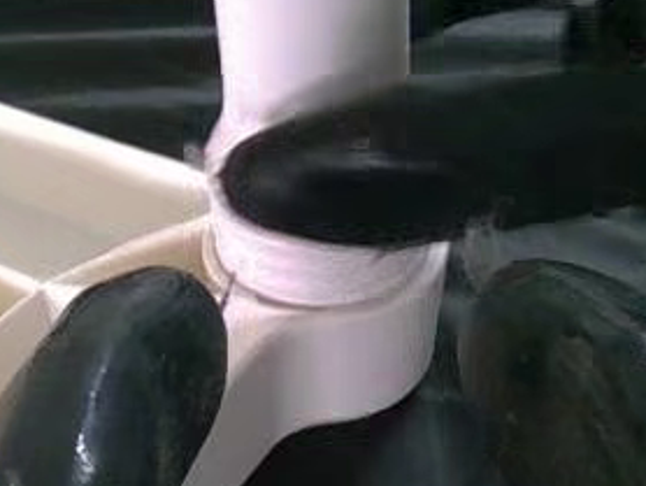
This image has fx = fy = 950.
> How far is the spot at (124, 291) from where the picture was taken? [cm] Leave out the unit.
8.8
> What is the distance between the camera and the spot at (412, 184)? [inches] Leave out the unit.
6.2
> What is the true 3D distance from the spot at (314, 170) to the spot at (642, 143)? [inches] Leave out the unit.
2.2
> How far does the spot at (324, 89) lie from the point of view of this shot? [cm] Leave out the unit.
16.9
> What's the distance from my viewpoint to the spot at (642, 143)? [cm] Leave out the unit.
16.5
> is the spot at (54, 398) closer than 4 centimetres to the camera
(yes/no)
no
